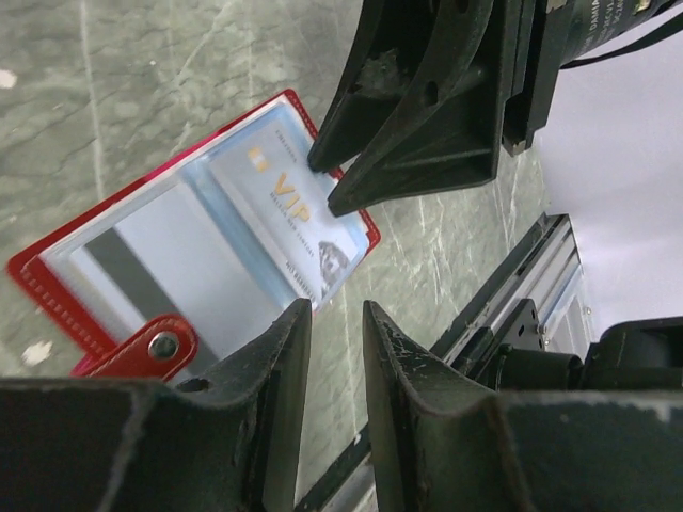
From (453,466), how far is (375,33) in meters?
0.17

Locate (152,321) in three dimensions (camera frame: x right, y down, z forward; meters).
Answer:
(-0.067, 0.022, 0.147)

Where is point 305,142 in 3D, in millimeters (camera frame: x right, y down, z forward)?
(-18, -62, 221)

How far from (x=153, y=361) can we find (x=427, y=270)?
215 millimetres

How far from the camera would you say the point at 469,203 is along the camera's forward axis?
0.36 meters

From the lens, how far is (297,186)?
8.46 inches

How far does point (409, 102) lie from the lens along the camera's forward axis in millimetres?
159

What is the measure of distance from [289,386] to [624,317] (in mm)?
624

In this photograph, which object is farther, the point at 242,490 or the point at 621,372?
the point at 621,372

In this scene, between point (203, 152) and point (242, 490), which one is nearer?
point (242, 490)

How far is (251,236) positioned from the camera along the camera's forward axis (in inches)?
7.67

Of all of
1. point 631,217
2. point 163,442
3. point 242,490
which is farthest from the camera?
point 631,217

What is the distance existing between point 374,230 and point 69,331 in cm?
17.4

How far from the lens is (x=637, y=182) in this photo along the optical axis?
1.594 feet

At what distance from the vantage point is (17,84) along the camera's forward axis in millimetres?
144

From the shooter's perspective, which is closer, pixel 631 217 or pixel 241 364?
pixel 241 364

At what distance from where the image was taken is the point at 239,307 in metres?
0.19

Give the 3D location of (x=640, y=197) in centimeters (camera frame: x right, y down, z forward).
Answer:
(35.7, -7.2, 49.1)

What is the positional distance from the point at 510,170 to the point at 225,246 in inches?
13.79

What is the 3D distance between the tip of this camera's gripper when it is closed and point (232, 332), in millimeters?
63

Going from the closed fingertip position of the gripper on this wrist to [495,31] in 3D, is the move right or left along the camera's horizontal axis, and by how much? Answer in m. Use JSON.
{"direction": "right", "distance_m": 0.048}

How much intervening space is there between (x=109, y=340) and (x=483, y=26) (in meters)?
0.16

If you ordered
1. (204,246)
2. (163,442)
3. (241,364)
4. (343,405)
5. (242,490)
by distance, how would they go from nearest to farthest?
(163,442)
(242,490)
(241,364)
(204,246)
(343,405)

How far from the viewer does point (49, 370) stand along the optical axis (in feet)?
0.48

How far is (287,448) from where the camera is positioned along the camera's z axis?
97 millimetres

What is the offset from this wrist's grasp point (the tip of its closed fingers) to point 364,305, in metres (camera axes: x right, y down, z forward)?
(0.008, -0.001, 0.005)

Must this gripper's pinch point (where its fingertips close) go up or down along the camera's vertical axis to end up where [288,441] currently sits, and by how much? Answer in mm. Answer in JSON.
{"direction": "down", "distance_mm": 24}
